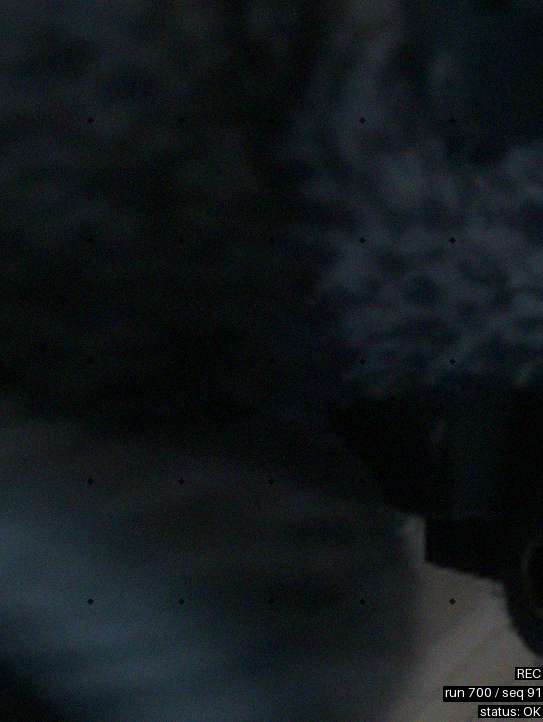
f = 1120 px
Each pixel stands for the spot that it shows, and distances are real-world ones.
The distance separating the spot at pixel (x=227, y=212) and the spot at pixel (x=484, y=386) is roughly 1 inch.
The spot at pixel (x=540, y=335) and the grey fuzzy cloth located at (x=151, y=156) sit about 1 inch from each other.
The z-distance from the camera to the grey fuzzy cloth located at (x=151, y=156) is 3 inches.
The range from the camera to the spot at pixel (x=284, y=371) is 3 inches.
